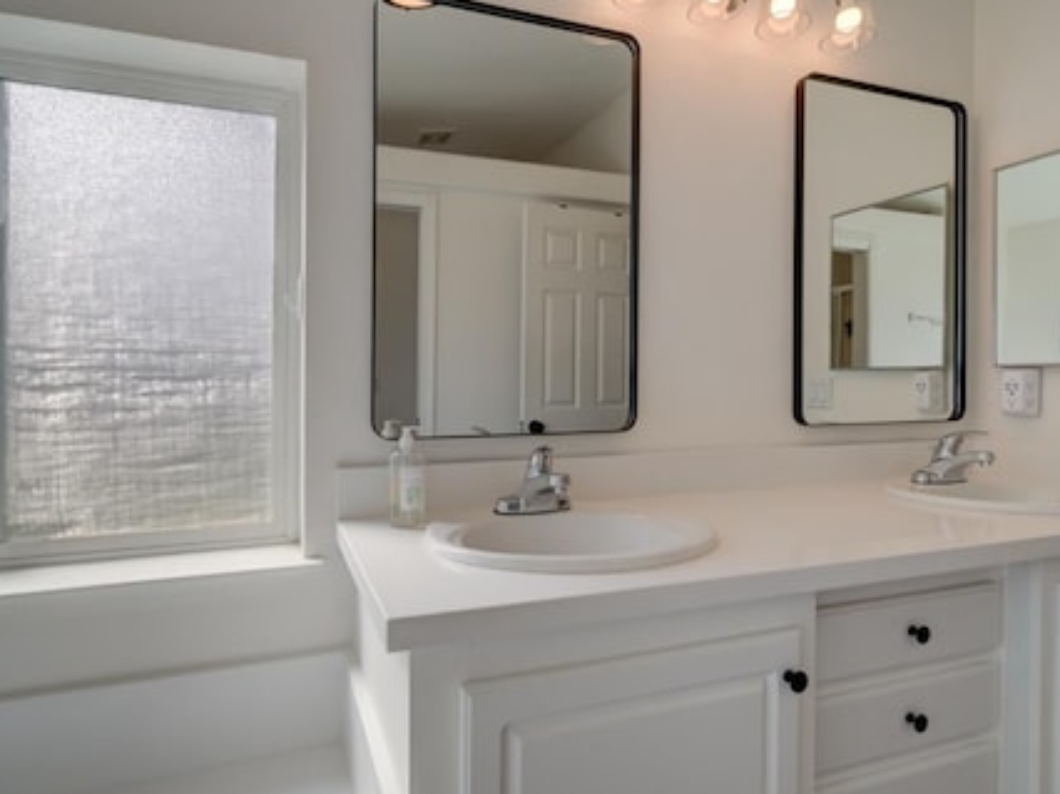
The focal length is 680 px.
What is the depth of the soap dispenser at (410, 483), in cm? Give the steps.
Endpoints: (408, 424), (409, 528)
Actual size ~ 19.5 cm
Apparent size = sqrt((409 - 408)**2 + (528 - 424)**2) = 104 px
Depth = focal length * actual size / apparent size = 680 * 19.5 / 104 = 127.5 cm
